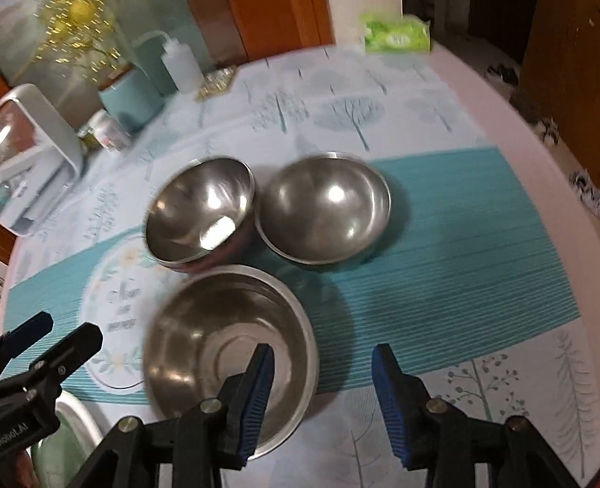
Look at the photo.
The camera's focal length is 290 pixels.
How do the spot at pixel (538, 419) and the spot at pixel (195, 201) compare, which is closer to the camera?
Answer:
The spot at pixel (538, 419) is closer.
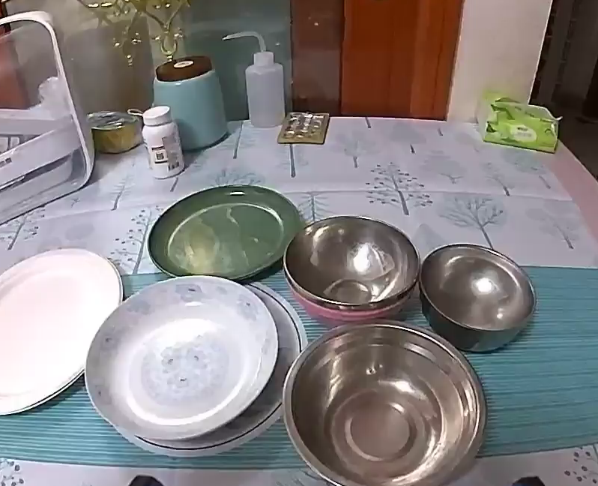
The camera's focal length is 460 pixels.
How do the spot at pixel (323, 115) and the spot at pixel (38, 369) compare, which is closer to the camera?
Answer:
The spot at pixel (38, 369) is closer.
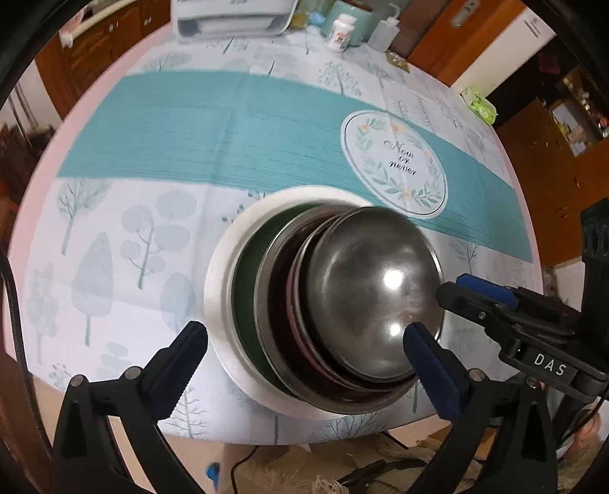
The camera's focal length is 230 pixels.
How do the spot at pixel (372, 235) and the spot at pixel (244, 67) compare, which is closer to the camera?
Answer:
The spot at pixel (372, 235) is closer.
